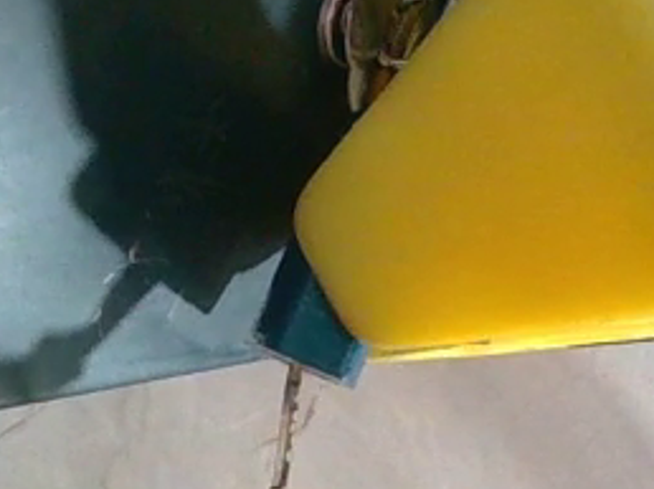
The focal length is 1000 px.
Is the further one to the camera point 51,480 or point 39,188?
point 51,480

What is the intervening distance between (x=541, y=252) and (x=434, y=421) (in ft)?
0.703

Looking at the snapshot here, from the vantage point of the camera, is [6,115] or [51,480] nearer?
[6,115]

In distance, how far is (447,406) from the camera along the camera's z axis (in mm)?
290

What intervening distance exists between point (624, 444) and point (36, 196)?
0.313m

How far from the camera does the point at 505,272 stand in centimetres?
7.5

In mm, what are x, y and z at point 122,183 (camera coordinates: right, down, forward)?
(-17, -5, 83)

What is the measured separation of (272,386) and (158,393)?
0.118 ft

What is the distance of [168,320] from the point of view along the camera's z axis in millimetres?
91

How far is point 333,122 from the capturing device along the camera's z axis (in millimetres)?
98

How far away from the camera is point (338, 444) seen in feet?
0.814

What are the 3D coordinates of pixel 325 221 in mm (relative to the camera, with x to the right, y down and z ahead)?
(0, -2, 83)

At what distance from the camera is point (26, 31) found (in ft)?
0.235

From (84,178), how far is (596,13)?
4.1 cm

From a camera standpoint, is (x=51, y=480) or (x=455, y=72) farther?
(x=51, y=480)

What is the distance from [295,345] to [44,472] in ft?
0.378

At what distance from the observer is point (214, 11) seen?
8.4 centimetres

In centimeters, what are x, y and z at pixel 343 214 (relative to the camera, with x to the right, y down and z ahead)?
(0.1, -0.2, 8.1)

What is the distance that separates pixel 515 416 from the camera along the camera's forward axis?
1.029ft

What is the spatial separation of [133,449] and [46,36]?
143mm

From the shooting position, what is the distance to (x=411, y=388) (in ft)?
0.929
